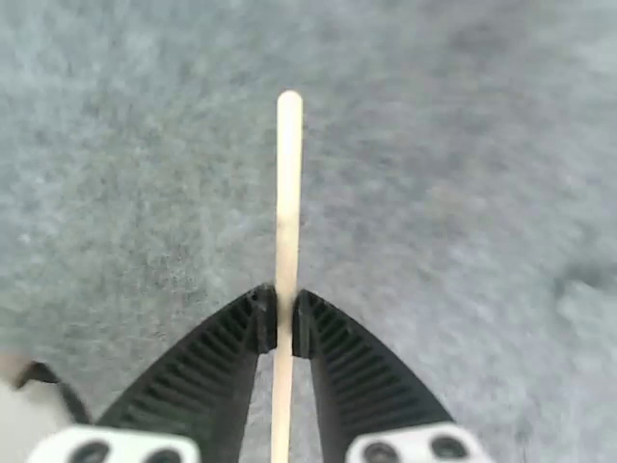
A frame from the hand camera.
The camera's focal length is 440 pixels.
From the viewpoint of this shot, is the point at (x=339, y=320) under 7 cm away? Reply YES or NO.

NO.

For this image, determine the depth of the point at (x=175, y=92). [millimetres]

Its depth is about 166 mm.

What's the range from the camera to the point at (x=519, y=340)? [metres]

About 0.250 m.

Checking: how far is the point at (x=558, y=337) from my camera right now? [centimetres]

Roughly 25.9 cm.

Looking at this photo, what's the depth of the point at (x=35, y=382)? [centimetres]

It's 18.1 cm away.

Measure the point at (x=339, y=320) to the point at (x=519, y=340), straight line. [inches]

About 7.1 in, straight-line.

